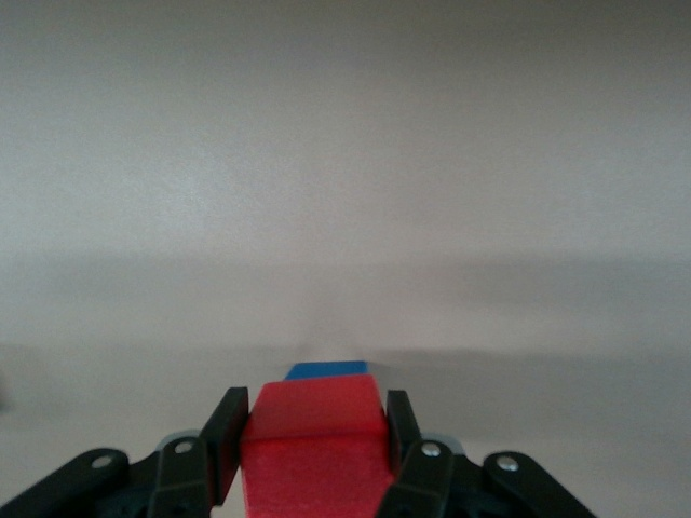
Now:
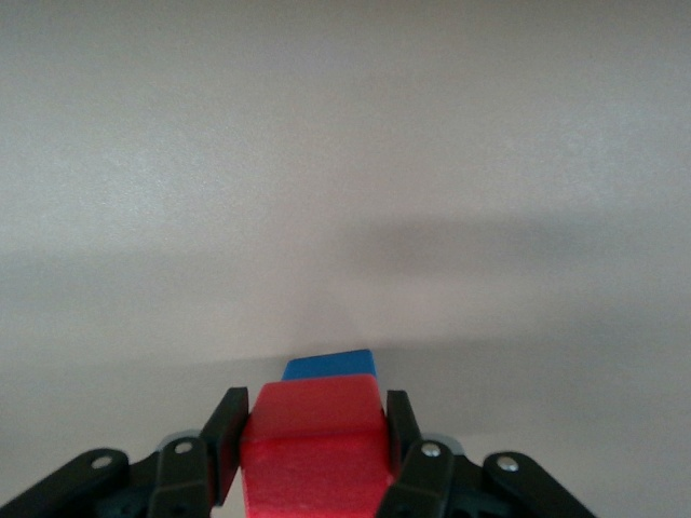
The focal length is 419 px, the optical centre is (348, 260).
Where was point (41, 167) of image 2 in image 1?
[114, 186]
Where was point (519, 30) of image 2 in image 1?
[517, 91]
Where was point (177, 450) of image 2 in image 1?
on the gripper
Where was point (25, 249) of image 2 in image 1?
[95, 250]
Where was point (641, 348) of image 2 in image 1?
[622, 384]
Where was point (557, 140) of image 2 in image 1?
[548, 188]
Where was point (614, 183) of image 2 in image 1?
[600, 229]
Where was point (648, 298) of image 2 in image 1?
[630, 337]
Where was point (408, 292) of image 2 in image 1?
[405, 313]
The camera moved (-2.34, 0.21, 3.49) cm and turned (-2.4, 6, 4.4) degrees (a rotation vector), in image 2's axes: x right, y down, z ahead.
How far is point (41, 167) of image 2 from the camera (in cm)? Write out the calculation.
Match in image 1: (114, 186)
Lens distortion: small
Without the rotation = (114, 186) rotated by (2.4, -6, -4.4) degrees = (44, 183)
Disparity in y = 183 - 167 = 16 px
Pixels from centre = 183 - 260 = -77 px
Depth = (focal length * move down - pixels from centre * move ahead) / disparity = (419 * 0.21 - (-77) * 3.49) / 16 = (87.99 - (-268.73)) / 16 = 356.72 / 16 = 22.3 cm
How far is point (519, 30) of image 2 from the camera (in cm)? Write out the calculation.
Match in image 1: (517, 91)
Lens distortion: small
Without the rotation = (517, 91) rotated by (2.4, -6, -4.4) degrees = (457, 66)
Disparity in x = 457 - 519 = -62 px
Pixels from centre = 457 - 348 = 109 px
Depth = (focal length * move right - pixels from centre * move ahead) / disparity = (419 * (-2.34) - 109 * 3.49) / (-62) = (-980.46 - 380.41) / (-62) = -1360.87 / (-62) = 21.9 cm
